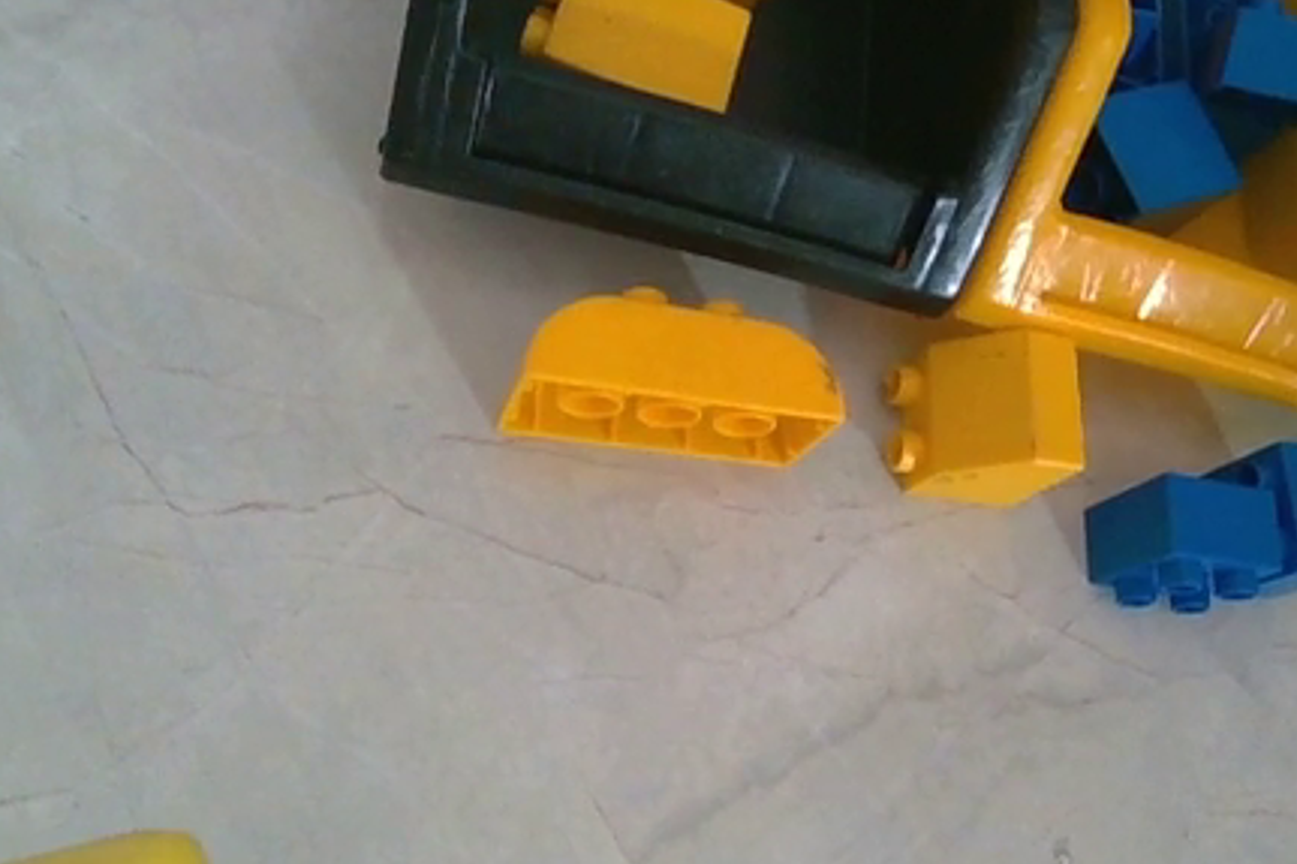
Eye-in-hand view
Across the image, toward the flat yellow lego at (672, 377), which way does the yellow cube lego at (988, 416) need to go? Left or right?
left

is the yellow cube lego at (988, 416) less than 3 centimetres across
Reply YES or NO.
NO

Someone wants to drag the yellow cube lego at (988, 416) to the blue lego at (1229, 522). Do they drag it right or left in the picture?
right

